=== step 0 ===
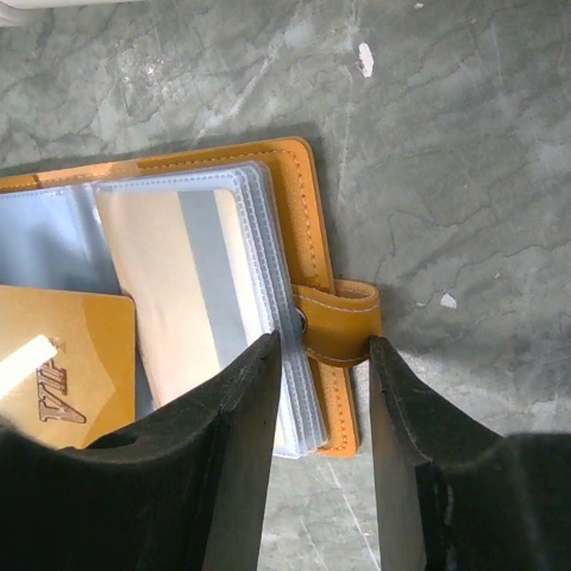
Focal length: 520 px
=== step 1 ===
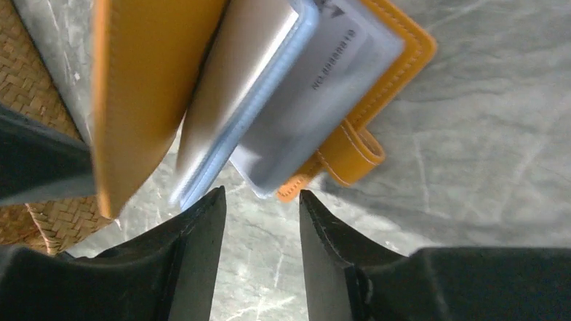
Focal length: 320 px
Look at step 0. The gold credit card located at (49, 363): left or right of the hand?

left

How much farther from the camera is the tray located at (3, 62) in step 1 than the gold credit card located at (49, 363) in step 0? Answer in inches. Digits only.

3

